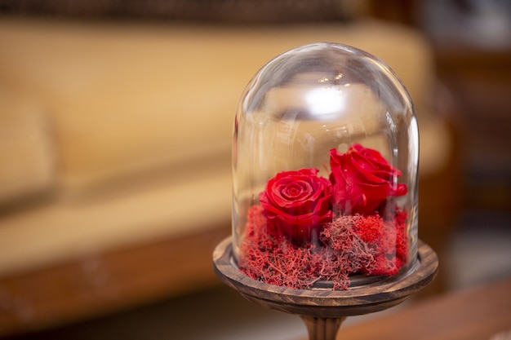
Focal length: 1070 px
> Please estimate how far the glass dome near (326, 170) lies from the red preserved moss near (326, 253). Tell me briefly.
Straight line: 6.5 cm.
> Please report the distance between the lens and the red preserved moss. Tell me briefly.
It's 76.9 cm away.
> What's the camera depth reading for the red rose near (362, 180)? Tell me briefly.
77.5 cm from the camera.
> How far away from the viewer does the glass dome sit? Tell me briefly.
I'd estimate 79.5 cm.
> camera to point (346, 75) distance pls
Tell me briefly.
Estimated at 82.3 cm.
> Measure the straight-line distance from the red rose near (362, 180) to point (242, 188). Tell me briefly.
~11.4 cm
